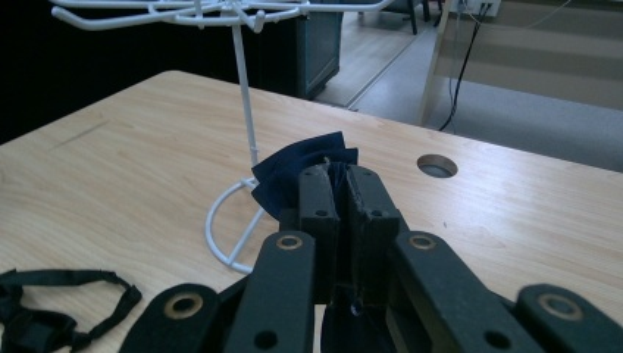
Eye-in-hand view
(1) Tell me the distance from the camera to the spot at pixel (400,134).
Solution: Roughly 45.9 cm.
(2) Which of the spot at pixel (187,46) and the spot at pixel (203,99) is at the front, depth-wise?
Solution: The spot at pixel (203,99) is closer.
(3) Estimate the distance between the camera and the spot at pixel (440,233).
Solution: Estimated at 31.8 cm.
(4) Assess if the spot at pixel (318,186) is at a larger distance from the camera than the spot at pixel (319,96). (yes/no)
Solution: No
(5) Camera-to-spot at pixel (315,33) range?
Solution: 165.3 cm.
